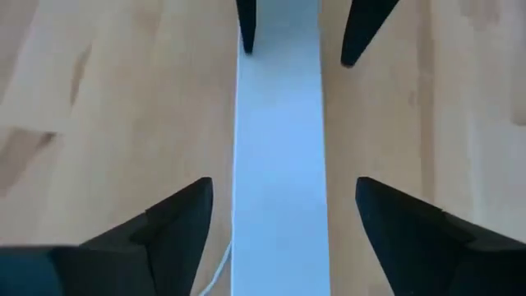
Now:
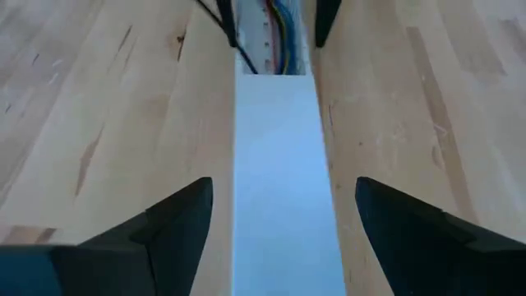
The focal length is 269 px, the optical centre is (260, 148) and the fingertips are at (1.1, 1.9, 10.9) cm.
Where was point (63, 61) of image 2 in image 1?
out of view
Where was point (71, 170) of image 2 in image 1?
[63, 81]
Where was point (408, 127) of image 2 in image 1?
[394, 70]
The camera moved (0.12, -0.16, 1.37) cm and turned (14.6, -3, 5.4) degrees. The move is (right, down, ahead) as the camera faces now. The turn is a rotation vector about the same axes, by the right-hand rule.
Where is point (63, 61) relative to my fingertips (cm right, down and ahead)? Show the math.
Match in image 1: out of view, so can't triangulate
Depth ≈ 22.5 cm
Right of the camera ≈ -16.6 cm
Down from the camera ≈ -7.4 cm
From the fingertips = (right, down, depth) - fingertips = (-16.6, -7.4, 22.5) - (1.1, 1.9, 10.9) = (-17.7, -9.3, 11.6) cm
If I closed now, would that point be between the fingertips? no
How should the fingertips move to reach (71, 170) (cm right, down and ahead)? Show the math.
Match in image 1: (63, 81)
Lens distortion: small
Corrected for the turn = (63, 81) rotated by (-14.6, 3, -5.4) degrees = (86, 169)
Disparity in x = 86 - 71 = 15 px
Pixels from centre = 86 - 260 = -174 px
Depth = (focal length × move right - pixels from centre × move ahead) / disparity = (269 × 0.12 - (-174) × 1.37) / 15 = (32.28 - (-238.38)) / 15 = 270.66 / 15 = 18.0 cm
Right of the camera = (x - centre x) × depth / focal length = (71 - 260) × 18.0 / 269 = -12.6 cm
Down from the camera = (y - centre y) × depth / focal length = (170 - 148) × 18.0 / 269 = 1.5 cm
From the fingertips = (right, down, depth) - fingertips = (-12.6, 1.5, 18.0) - (1.1, 1.9, 10.9) = (-13.7, -0.4, 7.1) cm
If I closed now, would that point be between the fingertips? no
